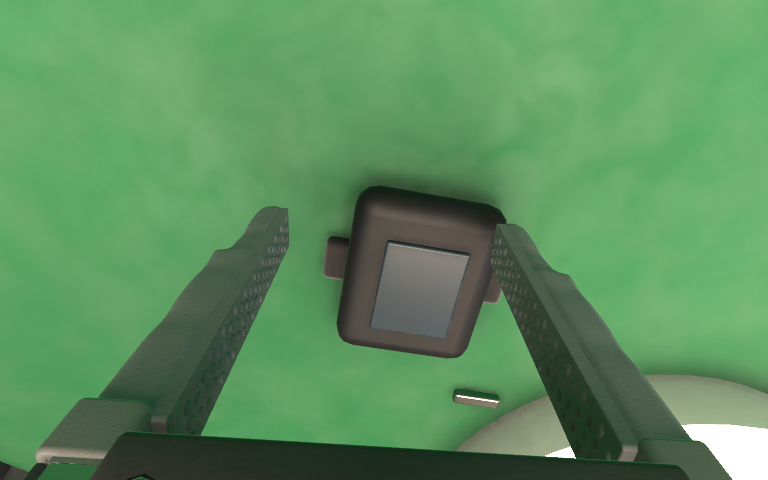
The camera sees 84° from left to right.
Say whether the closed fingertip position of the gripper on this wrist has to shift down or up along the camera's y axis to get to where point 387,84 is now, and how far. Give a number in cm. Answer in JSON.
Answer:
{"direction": "up", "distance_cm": 6.3}

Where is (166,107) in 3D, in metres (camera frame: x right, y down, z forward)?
(-0.094, -0.057, 0.183)

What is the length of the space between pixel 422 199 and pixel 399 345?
7.6 centimetres

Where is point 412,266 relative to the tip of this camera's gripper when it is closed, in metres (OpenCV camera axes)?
(0.010, 0.014, 0.020)

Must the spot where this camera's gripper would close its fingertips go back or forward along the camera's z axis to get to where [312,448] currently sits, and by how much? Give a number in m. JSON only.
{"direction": "back", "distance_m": 0.109}

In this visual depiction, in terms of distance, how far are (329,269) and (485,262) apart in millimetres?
75

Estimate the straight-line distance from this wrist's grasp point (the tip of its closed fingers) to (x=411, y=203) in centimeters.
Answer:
2.1

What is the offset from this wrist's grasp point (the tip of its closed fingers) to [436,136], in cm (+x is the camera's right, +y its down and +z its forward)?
(2.0, -4.4, 1.9)

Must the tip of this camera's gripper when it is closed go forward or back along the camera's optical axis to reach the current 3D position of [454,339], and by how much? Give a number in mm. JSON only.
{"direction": "forward", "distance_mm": 41}

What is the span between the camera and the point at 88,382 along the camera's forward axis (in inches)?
9.99

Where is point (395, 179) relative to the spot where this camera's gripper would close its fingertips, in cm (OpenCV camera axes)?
(0.2, -2.6, 2.8)

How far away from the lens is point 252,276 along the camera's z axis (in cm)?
12.1

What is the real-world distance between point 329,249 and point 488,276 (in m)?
0.08

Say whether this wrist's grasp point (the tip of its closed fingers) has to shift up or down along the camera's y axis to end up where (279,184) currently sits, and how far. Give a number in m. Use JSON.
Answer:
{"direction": "up", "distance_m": 0.024}

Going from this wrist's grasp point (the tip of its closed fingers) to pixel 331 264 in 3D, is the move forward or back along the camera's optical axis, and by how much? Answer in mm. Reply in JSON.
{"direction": "forward", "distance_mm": 39}

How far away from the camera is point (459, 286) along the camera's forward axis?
193mm

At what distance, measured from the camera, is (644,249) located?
8.33 inches

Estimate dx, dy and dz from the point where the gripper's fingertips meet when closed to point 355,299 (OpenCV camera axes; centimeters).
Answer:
(-1.6, 3.0, 3.2)

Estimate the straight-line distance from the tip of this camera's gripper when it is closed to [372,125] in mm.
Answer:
52

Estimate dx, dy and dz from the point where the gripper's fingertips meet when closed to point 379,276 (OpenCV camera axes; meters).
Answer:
(-0.005, 0.019, 0.024)
